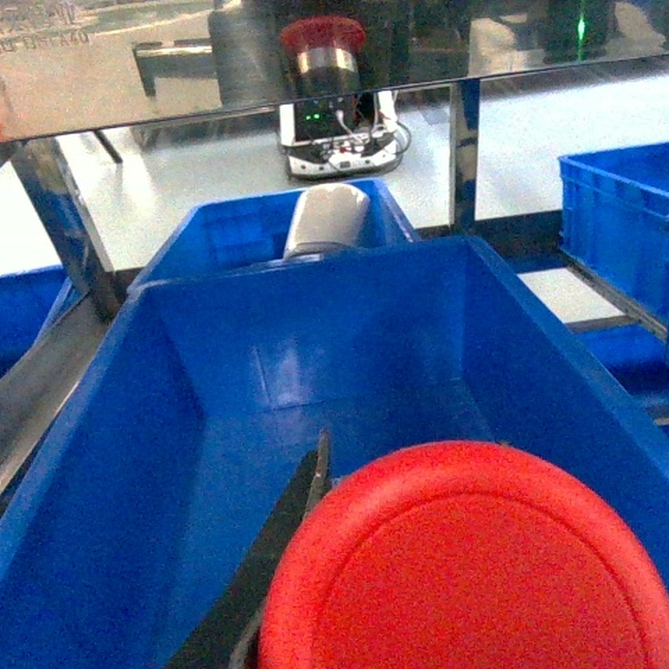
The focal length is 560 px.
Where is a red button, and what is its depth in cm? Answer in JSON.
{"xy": [471, 556], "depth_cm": 6.0}
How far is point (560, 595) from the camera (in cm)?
6.3
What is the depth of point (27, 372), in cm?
75.0
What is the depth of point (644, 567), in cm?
6.2
